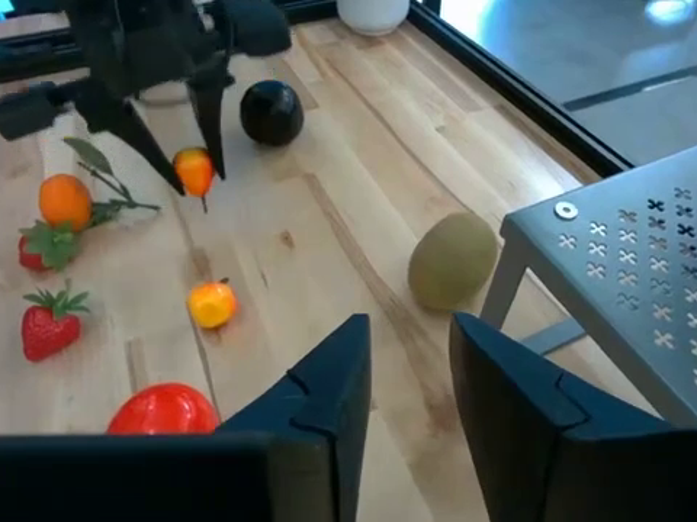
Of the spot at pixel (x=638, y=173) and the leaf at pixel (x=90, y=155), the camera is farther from the leaf at pixel (x=90, y=155).
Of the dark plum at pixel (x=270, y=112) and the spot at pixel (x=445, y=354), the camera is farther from the dark plum at pixel (x=270, y=112).
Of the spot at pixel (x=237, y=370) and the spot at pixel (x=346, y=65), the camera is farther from the spot at pixel (x=346, y=65).
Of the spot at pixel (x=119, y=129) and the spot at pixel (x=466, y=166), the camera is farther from the spot at pixel (x=466, y=166).
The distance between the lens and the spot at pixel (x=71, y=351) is 31.5 cm.
